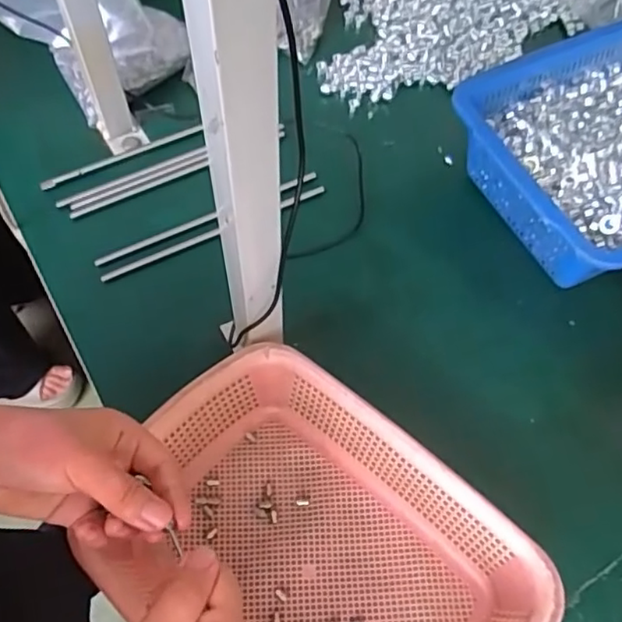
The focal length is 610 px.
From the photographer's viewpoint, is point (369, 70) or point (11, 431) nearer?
point (11, 431)

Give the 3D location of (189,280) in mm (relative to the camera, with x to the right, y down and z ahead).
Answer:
(-122, -28, 615)

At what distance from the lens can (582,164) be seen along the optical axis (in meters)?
0.586

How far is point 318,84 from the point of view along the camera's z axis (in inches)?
29.47

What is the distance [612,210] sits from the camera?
1.869ft

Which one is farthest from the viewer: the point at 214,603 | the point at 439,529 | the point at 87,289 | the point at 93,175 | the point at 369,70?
the point at 369,70

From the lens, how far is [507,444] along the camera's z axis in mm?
530

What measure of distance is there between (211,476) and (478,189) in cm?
40.0

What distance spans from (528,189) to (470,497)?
10.91 inches

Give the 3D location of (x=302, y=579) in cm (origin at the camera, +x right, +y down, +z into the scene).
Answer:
(-0.7, 20.9, 45.5)

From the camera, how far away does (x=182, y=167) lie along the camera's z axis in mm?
666

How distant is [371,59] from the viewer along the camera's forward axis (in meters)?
0.758

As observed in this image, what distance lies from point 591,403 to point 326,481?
0.251 metres

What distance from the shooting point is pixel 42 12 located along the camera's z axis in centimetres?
69.0

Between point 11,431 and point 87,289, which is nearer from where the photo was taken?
point 11,431

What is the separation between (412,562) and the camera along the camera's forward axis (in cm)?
46.7

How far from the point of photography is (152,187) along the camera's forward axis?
2.150 ft

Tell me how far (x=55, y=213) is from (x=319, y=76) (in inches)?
13.47

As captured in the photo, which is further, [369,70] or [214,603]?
[369,70]

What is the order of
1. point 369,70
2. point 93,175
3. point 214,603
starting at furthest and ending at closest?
point 369,70 > point 93,175 > point 214,603

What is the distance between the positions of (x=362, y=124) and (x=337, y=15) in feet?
0.622

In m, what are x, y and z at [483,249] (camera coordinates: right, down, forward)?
(0.175, -0.060, 0.636)

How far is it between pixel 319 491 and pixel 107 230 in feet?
1.118
